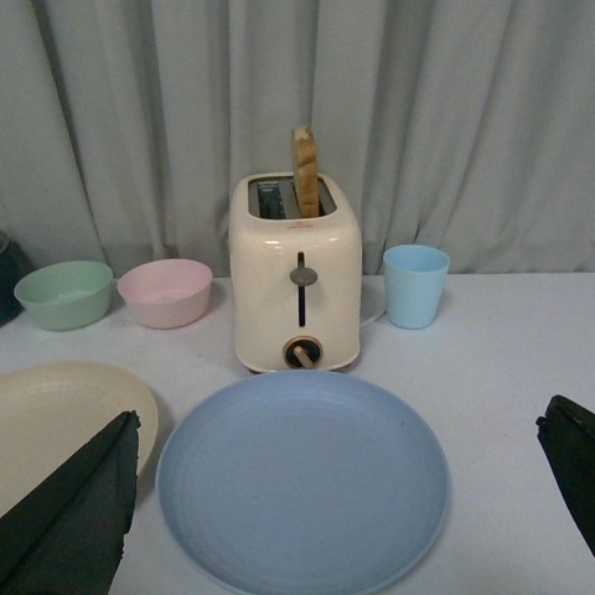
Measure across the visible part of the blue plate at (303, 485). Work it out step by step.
Actual size ≈ 22.1 cm
Edge pixels: (156, 482), (449, 482)
Apparent size = 449 − 156 = 293 px
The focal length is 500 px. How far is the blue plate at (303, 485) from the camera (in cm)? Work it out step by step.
Distance from the camera = focal length × actual size ÷ apparent size = 500 × 22.1 ÷ 293 = 37.7 cm
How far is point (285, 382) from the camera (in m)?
0.475
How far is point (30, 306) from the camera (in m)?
0.577
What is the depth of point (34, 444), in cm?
43.6
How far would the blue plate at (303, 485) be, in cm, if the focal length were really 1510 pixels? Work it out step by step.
Distance from the camera = focal length × actual size ÷ apparent size = 1510 × 22.1 ÷ 293 = 113.9 cm
